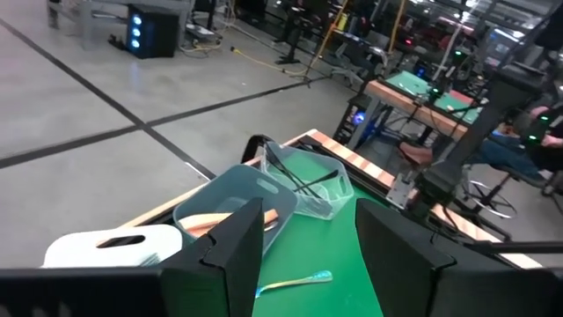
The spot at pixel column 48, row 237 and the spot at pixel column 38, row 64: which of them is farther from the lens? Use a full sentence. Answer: Seen from the camera, of the spot at pixel column 48, row 237 and the spot at pixel column 38, row 64 the further one is the spot at pixel column 38, row 64.
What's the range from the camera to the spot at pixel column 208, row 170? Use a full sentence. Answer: The distance between the lens and the spot at pixel column 208, row 170 is 1.94 m.
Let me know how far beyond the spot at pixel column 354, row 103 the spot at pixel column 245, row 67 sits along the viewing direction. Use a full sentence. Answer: The camera's distance to the spot at pixel column 245, row 67 is greater than its distance to the spot at pixel column 354, row 103 by 1.14 m.
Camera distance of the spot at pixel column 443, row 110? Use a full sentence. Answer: Measured from the camera, the spot at pixel column 443, row 110 is 1.94 m away.
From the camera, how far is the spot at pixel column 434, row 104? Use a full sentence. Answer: The z-distance from the camera to the spot at pixel column 434, row 104 is 1.98 m.
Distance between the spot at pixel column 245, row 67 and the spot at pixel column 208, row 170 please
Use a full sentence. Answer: The distance of the spot at pixel column 245, row 67 from the spot at pixel column 208, row 170 is about 2.38 m.
